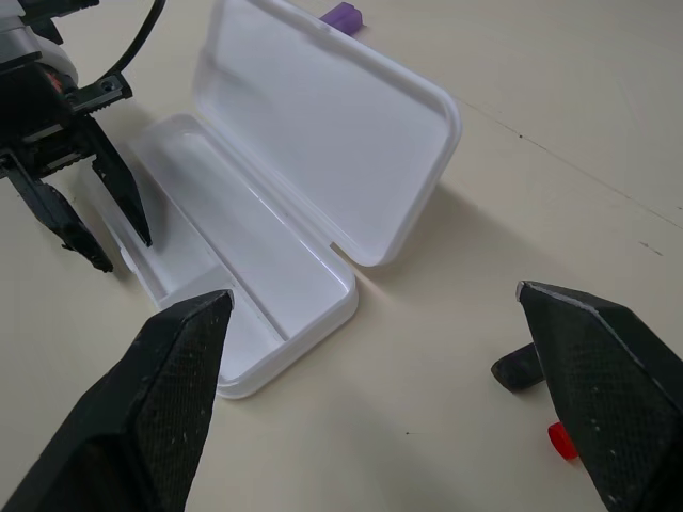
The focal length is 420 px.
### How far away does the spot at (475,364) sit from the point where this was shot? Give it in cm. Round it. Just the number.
20

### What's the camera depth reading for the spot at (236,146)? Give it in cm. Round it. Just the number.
28

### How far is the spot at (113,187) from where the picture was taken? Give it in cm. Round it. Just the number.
24

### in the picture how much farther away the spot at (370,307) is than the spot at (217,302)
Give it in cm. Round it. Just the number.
13

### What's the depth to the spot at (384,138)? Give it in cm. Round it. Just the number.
20

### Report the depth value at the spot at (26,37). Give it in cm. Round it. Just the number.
18

